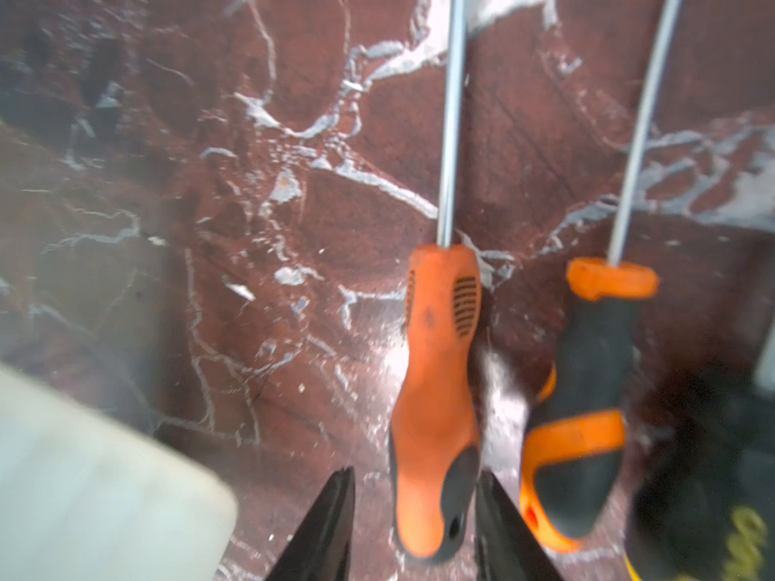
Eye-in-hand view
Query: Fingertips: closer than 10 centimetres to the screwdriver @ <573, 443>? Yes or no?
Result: yes
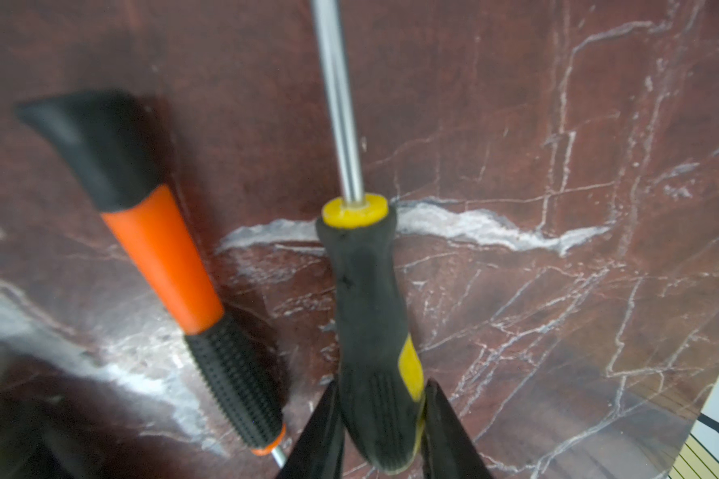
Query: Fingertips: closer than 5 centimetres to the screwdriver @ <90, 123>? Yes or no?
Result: no
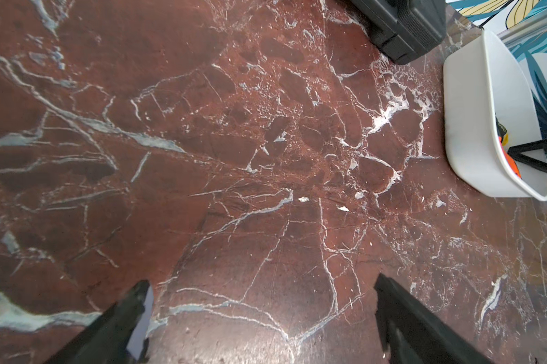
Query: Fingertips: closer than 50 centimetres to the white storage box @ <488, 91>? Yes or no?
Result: yes
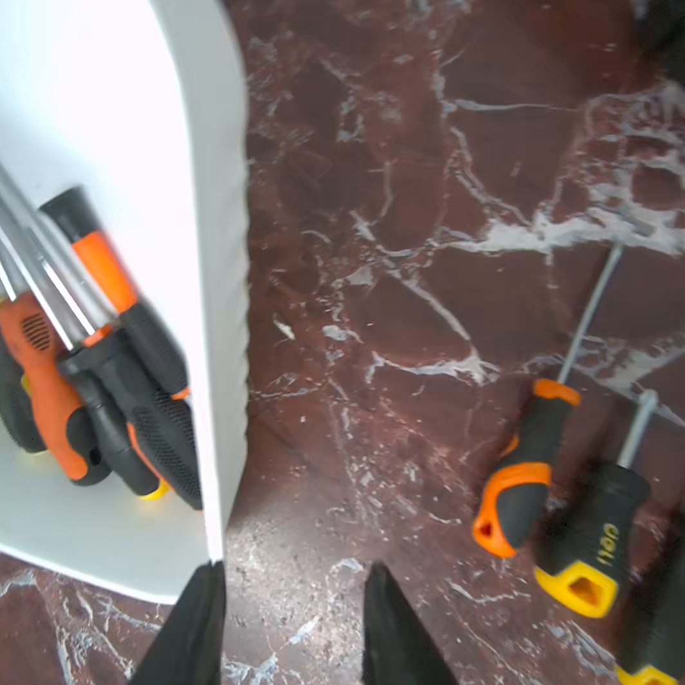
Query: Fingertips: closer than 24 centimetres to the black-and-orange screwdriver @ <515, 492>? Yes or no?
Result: yes
